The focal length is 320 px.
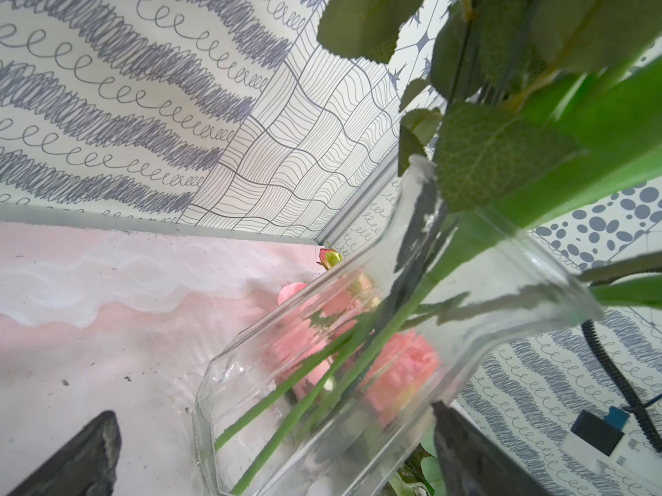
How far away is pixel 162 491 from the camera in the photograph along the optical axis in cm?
14.2

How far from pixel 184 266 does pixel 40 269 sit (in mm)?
114

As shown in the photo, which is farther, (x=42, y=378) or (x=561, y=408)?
(x=561, y=408)

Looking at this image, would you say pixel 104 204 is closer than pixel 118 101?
No

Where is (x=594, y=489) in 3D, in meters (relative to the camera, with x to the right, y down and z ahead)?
(0.381, 0.335, 0.548)

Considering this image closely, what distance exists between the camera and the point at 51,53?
6.37 inches

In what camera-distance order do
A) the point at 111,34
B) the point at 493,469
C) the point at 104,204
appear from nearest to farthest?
the point at 493,469
the point at 111,34
the point at 104,204

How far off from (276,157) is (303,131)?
0.045 meters

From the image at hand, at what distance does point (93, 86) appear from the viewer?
189 millimetres

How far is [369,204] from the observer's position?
681mm

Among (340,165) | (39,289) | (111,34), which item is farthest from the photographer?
(340,165)

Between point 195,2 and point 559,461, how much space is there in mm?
734

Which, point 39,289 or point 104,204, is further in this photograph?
point 104,204

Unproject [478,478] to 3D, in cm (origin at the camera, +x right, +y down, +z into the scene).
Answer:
(3.4, 5.2, 8.4)

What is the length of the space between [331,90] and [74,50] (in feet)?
0.864

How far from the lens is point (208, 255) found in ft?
1.034

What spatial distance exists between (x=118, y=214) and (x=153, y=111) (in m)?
0.103

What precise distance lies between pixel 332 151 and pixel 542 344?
0.443m

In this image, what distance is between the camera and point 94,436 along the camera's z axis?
7.4 centimetres

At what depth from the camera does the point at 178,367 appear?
7.71 inches

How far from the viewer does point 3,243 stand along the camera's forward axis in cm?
15.8

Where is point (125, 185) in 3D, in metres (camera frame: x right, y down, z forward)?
(-0.183, -0.053, 0.257)

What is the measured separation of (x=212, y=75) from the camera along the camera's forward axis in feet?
0.820
